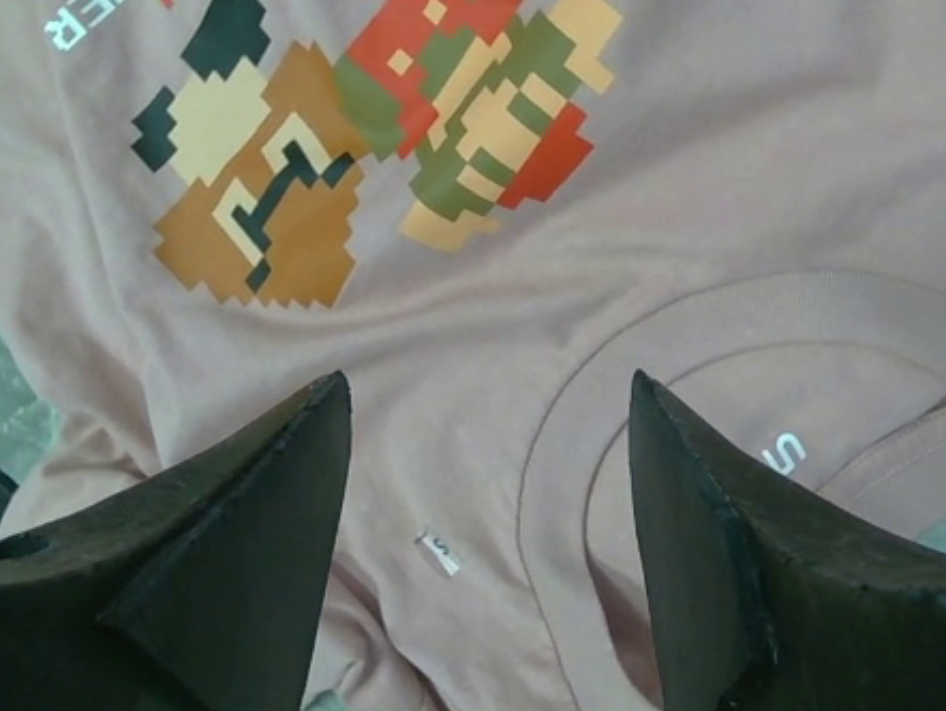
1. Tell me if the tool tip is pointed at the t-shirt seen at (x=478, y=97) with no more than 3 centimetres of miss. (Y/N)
N
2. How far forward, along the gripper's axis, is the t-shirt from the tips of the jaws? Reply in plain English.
14.0 centimetres.
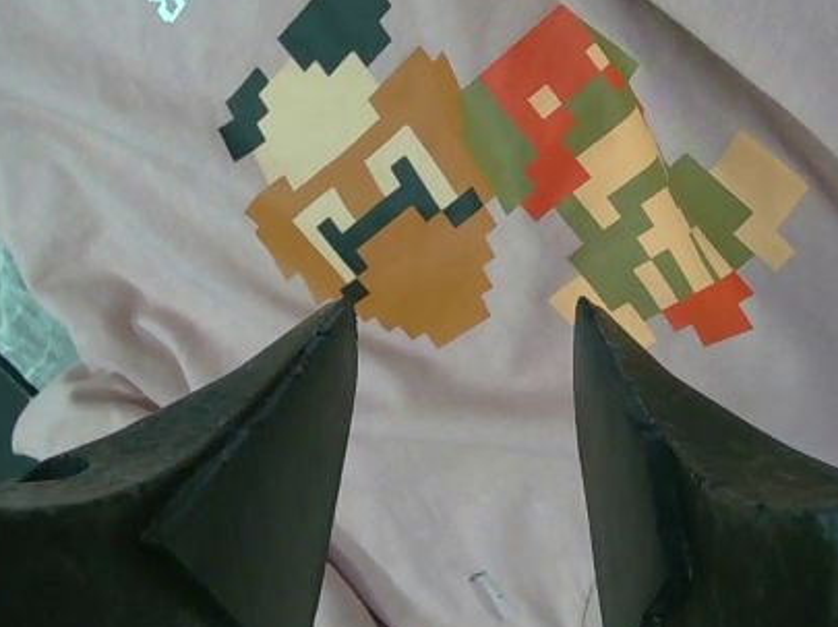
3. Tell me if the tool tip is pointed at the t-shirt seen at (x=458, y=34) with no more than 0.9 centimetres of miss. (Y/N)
N
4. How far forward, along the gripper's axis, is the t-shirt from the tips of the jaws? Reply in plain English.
11.0 centimetres.
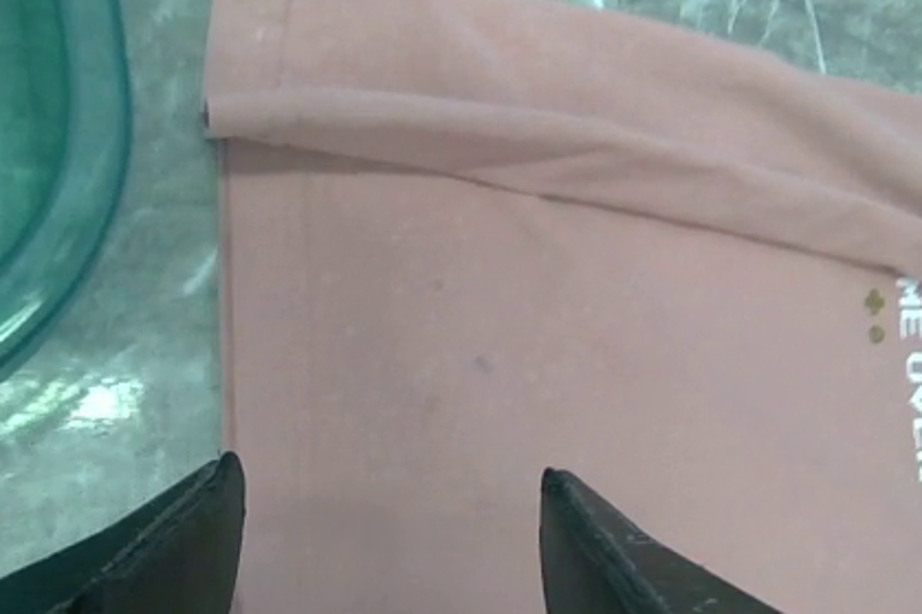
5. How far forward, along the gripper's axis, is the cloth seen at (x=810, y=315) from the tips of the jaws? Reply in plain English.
16.4 centimetres.
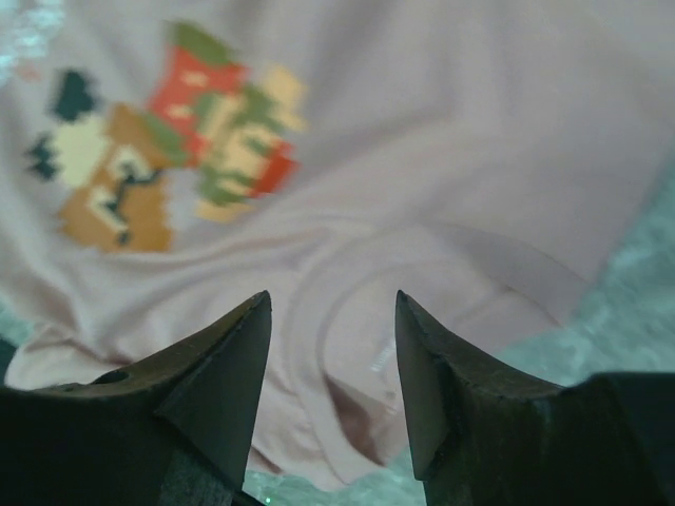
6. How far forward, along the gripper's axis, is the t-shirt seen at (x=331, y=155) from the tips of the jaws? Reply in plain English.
9.5 centimetres.
